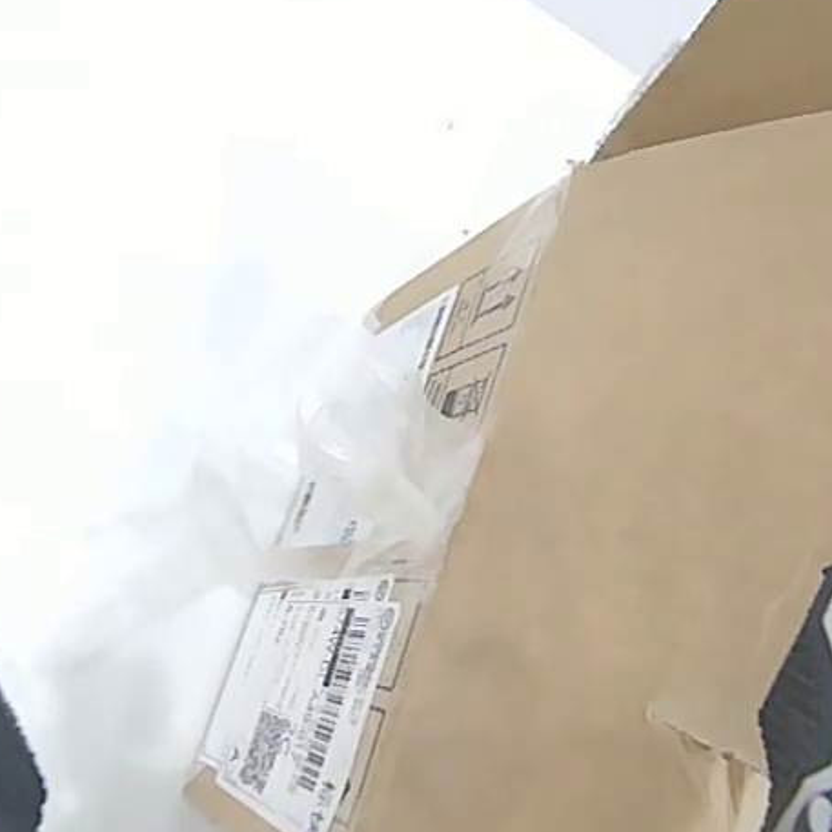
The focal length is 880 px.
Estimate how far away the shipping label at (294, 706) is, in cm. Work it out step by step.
Physical span: about 8.1 cm
Endpoints: (258, 810), (338, 584)
Span in the image = sqrt((338 - 258)^2 + (810 - 584)^2) = 240 px
Distance from the camera = focal length * physical span / span in the image = 880 * 8.1 / 240 = 29.7 cm
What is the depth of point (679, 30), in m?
1.384
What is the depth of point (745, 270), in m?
0.217
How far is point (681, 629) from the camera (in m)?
0.195
